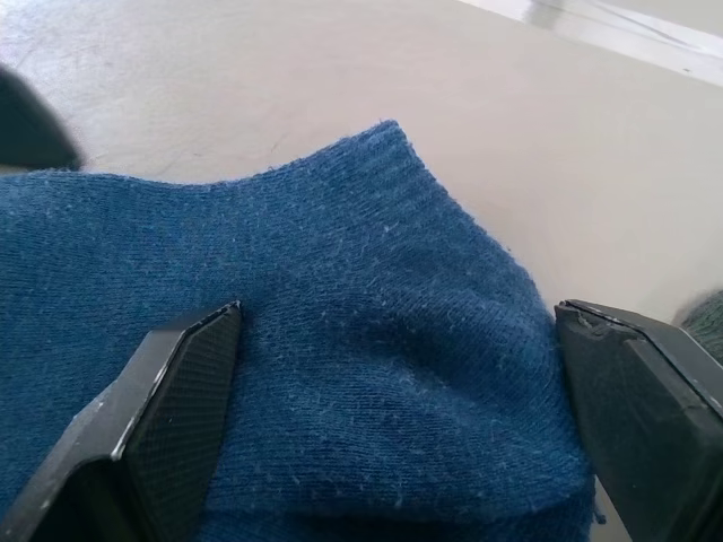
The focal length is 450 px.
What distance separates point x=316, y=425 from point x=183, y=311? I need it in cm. Around 3.8 centimetres.
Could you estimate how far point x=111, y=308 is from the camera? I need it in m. Around 0.095 metres.
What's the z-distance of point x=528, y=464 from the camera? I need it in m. Around 0.078 metres.
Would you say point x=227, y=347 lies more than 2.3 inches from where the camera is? Yes.
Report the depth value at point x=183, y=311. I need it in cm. Around 9.5 centimetres.
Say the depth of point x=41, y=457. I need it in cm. Around 8.2 centimetres.
